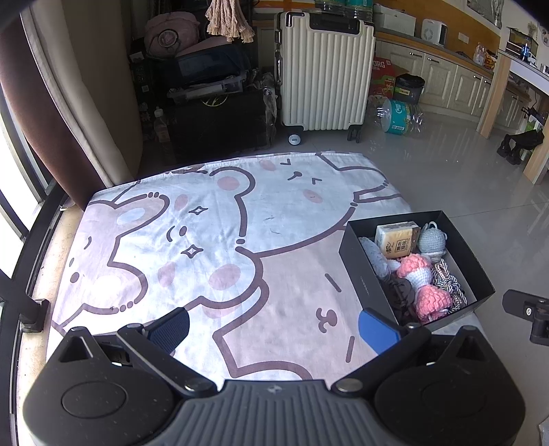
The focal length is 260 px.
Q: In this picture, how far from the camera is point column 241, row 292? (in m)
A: 0.36m
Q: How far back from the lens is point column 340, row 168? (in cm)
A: 56cm
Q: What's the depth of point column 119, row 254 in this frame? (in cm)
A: 41cm
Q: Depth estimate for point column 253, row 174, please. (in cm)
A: 54cm
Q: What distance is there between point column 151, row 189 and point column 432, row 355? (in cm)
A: 58cm
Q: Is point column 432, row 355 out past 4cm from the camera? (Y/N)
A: Y
